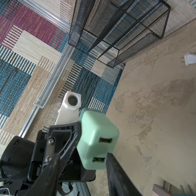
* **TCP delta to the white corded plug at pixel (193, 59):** right: 0.30 m / up: 0.04 m / forward: 0.24 m
